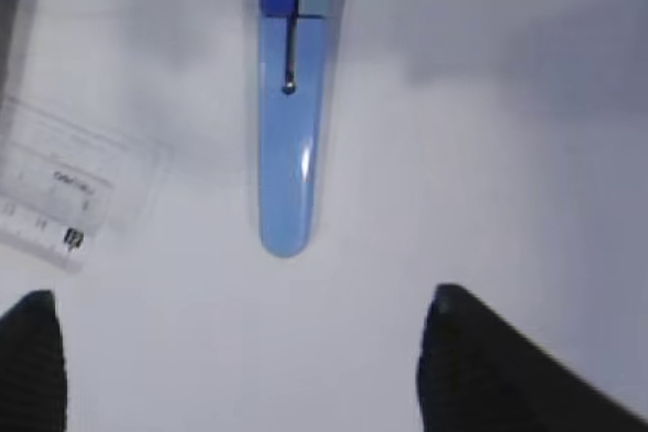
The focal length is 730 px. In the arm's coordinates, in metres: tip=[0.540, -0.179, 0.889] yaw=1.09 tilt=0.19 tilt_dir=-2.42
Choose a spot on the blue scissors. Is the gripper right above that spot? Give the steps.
Blue scissors: at (296, 47)
Spot straight below the gripper: (288, 138)
Offset right in the picture ≈ 0.001 m
Offset up in the picture ≈ 0.026 m
Picture right, in the arm's axes = (cos(yaw), sin(yaw)) = (cos(1.09), sin(1.09)) = (0.462, 0.887)
Picture up, in the arm's axes = (-sin(yaw), cos(yaw)) = (-0.887, 0.462)
Move = offset right × picture right + offset up × picture up = 0.001 × (0.462, 0.887) + 0.026 × (-0.887, 0.462) = (-0.023, 0.013) m
New position = tip + move = (0.540, -0.179) + (-0.023, 0.013) = (0.517, -0.166) m
Length of the move = √((-0.023)² + 0.013²) = 0.026 m
Lined up (within 0.02 m)? 0.026 ≥ 0.02, so no
